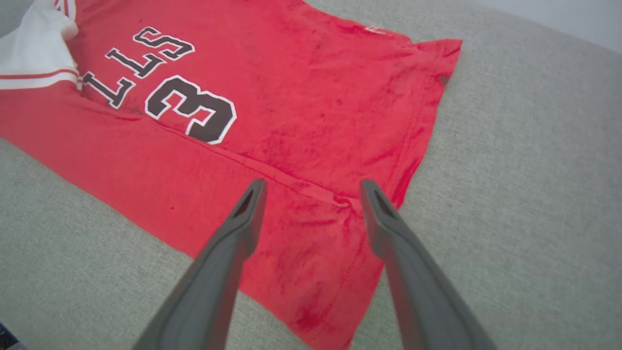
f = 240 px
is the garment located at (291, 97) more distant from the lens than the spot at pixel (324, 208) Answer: yep
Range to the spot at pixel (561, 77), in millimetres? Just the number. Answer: 215
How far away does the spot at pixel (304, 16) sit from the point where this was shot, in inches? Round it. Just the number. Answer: 9
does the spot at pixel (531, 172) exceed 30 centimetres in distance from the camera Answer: nope
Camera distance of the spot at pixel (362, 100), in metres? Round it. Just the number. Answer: 0.20
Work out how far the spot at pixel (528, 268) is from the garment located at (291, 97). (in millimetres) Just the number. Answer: 211
